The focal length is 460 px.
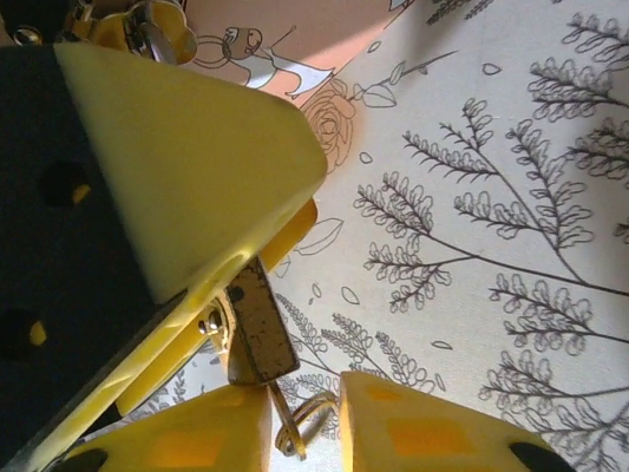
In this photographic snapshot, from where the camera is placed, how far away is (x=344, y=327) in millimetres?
126

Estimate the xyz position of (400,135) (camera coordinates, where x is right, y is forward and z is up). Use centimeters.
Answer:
(2.1, 11.4, 2.5)

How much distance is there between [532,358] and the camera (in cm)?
8.9

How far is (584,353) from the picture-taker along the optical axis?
0.082m

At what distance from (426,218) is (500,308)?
26 millimetres

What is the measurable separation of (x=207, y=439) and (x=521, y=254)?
66 millimetres

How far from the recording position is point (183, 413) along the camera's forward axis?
0.243 feet

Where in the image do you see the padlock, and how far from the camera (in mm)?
(255, 321), 75 mm

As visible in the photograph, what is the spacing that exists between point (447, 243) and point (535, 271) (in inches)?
0.78

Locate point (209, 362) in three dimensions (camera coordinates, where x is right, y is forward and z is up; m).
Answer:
(-0.040, 0.177, -0.049)

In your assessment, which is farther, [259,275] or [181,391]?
[181,391]

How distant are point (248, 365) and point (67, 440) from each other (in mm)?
27

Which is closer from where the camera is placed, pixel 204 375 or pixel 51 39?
pixel 51 39

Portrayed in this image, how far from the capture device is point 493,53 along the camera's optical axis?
9.7 cm

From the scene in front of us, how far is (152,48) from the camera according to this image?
0.291 ft

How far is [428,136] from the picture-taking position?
10.8 cm

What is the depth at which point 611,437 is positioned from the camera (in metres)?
0.079

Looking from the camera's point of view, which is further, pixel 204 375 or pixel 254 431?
pixel 204 375
